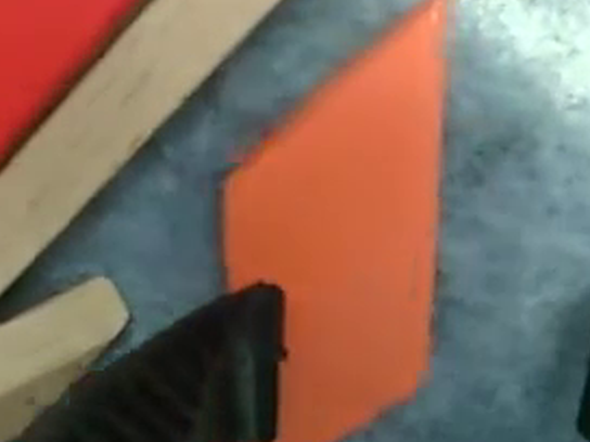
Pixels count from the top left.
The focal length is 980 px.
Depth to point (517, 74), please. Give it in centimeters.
11.2 cm
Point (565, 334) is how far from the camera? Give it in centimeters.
12.9 cm
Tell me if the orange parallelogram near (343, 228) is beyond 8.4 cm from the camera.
Yes
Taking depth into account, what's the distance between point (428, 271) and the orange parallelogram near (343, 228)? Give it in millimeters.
12 mm
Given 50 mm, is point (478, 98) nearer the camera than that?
No
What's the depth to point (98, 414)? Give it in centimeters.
9.9 cm
